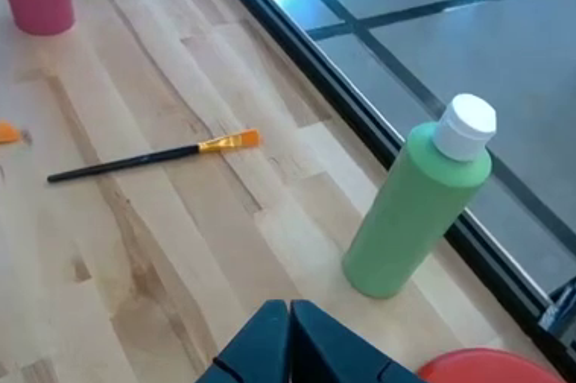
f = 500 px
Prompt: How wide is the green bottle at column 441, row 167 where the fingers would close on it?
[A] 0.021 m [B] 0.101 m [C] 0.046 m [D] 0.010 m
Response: C

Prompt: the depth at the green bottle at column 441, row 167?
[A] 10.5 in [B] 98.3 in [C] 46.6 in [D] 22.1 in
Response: A

